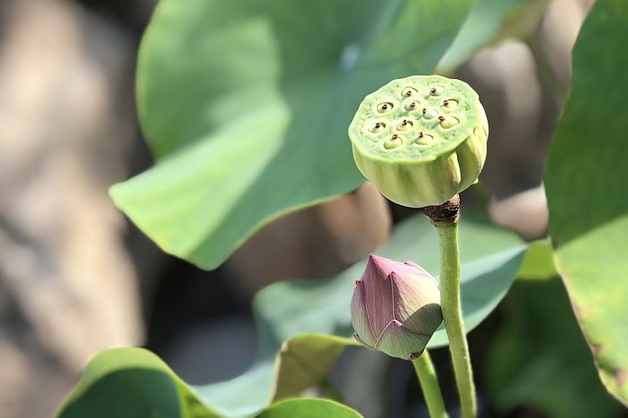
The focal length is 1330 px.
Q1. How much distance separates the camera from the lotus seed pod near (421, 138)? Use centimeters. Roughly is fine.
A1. ~67 cm

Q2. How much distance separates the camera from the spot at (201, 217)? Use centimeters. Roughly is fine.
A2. ~100 cm

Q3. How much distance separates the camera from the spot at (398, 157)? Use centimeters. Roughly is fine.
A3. ~66 cm

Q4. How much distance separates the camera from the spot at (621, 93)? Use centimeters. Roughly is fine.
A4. ~90 cm

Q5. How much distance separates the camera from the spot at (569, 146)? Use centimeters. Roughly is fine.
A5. ~89 cm

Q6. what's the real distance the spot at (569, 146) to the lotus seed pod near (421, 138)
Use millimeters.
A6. ~256 mm

